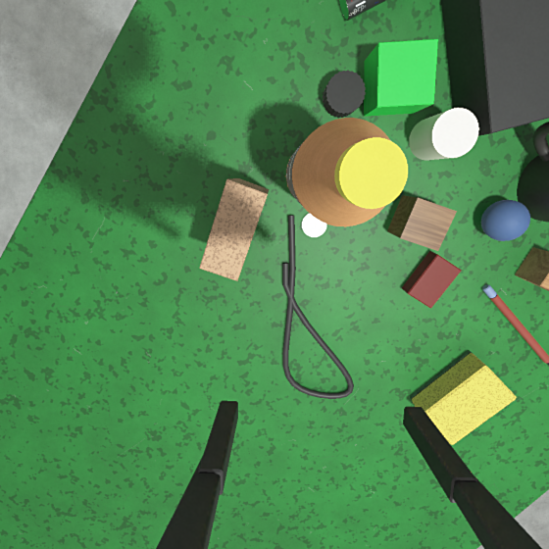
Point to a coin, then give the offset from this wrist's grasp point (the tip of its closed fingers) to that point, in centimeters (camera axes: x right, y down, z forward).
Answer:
[313, 225], offset (2.2, -10.5, 21.8)

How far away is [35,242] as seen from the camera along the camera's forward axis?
361 millimetres

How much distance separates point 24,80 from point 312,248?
1.285m

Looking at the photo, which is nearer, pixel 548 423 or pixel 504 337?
pixel 504 337

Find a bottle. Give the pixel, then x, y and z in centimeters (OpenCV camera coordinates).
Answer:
[355, 174], at (3.6, -4.4, 15.1)

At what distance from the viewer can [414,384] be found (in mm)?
409

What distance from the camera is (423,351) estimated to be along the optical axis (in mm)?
397

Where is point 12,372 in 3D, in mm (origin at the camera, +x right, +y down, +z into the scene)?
(-308, 115, 403)

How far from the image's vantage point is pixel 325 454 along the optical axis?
0.437 meters

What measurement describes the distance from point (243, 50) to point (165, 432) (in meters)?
0.431

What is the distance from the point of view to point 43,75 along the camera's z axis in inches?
43.79

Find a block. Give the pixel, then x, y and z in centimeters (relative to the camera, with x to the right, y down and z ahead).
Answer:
(421, 222), at (13.5, -4.8, 31.7)

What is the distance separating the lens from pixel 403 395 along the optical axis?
1.356 feet

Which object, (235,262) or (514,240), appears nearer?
(235,262)

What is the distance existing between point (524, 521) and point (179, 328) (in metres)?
2.121

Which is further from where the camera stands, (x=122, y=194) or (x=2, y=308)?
(x=2, y=308)

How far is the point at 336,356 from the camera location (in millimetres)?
398

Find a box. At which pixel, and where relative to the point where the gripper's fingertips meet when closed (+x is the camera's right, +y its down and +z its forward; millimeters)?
(233, 227), offset (-50, -91, 132)

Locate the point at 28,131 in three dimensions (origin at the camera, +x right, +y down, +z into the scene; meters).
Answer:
(-0.828, -0.481, 1.159)

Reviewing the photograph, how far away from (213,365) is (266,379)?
2.55 inches

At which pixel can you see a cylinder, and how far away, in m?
(444,135), 0.285 m

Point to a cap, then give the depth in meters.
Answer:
(343,93), 0.300 meters

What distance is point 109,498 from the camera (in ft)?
1.498
